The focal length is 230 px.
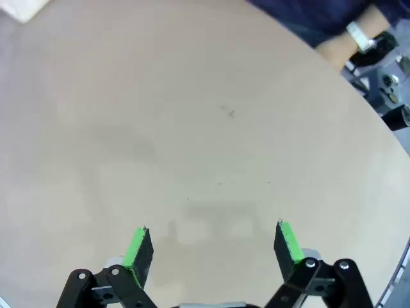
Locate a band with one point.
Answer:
(356,36)

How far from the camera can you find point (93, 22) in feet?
0.868

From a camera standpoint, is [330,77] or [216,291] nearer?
[216,291]

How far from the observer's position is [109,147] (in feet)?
0.803

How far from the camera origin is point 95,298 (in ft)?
0.269

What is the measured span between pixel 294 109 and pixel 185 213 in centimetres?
19.1

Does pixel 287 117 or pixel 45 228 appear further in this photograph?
pixel 287 117

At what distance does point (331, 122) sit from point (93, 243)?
1.114 ft

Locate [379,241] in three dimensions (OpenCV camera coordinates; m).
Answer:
(0.269, 0.129, 0.281)

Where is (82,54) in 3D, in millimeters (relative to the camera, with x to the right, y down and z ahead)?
(-165, -137, 256)

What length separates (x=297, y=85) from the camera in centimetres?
29.5

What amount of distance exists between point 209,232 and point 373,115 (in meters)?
0.319

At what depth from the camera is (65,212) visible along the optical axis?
22.6 centimetres

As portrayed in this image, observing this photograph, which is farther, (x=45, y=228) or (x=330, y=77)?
(x=330, y=77)

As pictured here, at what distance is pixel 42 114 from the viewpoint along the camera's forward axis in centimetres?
23.7

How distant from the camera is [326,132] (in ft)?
0.953

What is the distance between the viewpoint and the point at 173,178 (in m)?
0.251

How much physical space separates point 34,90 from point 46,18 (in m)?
0.132
